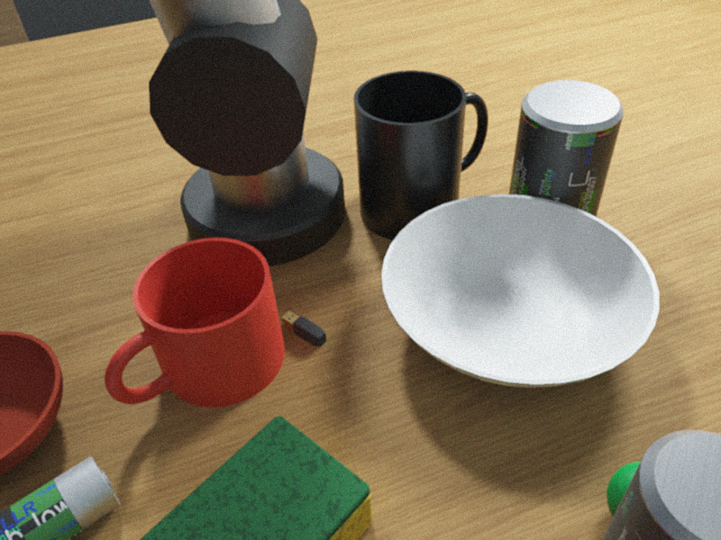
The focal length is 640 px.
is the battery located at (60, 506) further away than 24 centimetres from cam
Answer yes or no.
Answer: Yes.
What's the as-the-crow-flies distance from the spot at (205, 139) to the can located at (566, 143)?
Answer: Roughly 25.8 centimetres.
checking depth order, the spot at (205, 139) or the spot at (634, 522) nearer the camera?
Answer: The spot at (634, 522).
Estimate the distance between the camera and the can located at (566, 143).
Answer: Roughly 45.9 centimetres.
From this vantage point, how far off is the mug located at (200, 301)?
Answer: Roughly 46.4 centimetres.
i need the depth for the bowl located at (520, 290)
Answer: Roughly 48.2 centimetres.
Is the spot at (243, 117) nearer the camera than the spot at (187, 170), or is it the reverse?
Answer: The spot at (243, 117).
